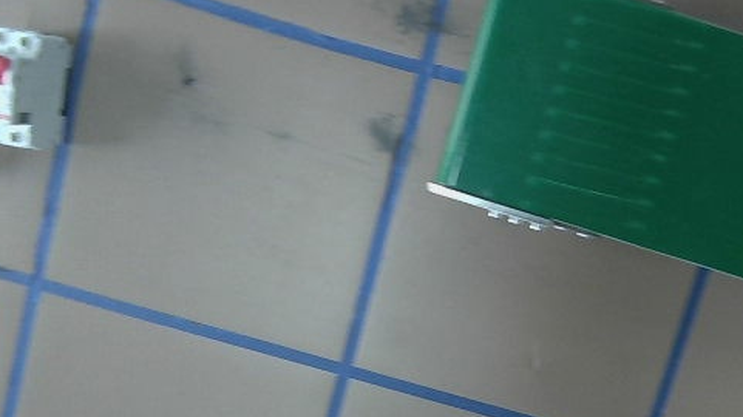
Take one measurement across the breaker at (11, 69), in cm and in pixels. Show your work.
Physical size ≈ 7.8 cm
Edges: (2, 144), (16, 29)
Size in the image = √((16 − 2)² + (144 − 29)²) = 116 px
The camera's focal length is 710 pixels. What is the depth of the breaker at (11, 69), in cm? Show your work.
Depth = focal length × physical size ÷ size in the image = 710 × 7.8 ÷ 116 = 47.7 cm
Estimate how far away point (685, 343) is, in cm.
54.6
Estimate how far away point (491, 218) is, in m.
0.535
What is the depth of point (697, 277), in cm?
54.0
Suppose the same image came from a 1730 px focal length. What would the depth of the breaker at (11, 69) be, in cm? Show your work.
Depth = focal length × physical size ÷ size in the image = 1730 × 7.8 ÷ 116 = 116.3 cm
